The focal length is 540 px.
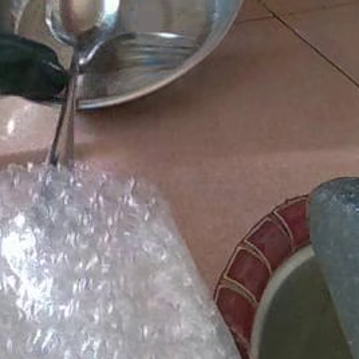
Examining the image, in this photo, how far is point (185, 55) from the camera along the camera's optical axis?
0.31m

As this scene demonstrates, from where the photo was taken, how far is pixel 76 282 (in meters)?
0.17

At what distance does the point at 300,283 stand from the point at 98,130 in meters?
0.13

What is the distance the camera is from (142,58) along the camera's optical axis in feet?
1.03

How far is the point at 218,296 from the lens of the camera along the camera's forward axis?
199 millimetres

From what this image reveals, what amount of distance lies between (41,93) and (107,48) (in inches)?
2.40

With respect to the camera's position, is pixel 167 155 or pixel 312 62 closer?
pixel 167 155

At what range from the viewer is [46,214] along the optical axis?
189 mm

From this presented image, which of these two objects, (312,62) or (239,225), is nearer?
(239,225)

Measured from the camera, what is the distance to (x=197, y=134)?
28.8 cm

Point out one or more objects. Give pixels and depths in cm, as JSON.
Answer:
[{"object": "shiny metal spoon", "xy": [79, 23], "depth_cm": 29.7}]

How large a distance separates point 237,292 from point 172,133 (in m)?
0.11

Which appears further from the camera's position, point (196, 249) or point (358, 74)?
point (358, 74)

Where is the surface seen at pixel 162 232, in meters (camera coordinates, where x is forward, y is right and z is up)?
(0.190, -0.007, -0.019)

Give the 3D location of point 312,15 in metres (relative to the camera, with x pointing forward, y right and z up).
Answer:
(0.394, 0.095, 0.119)

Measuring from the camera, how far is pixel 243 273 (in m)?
0.22

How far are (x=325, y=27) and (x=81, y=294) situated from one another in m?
0.29

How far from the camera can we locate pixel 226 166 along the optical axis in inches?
10.52
